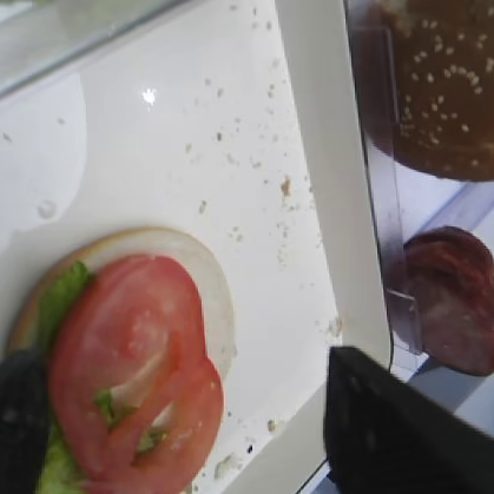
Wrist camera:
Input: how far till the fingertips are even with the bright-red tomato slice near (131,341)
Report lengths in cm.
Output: 5.1 centimetres.
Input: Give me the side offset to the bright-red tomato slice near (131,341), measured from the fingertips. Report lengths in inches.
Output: 0.7 inches to the left.
